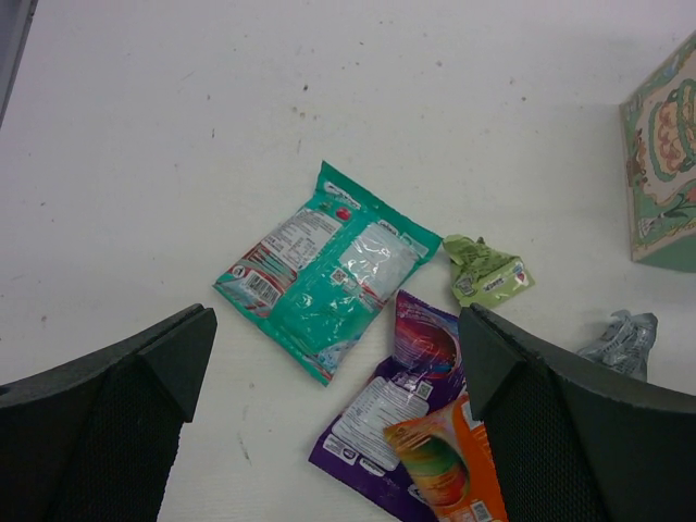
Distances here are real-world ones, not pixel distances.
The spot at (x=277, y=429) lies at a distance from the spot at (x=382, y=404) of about 93 mm.
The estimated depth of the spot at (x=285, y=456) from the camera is 348 mm.
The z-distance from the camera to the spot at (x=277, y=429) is 354 mm.
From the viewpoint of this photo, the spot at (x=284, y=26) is 504 mm away.
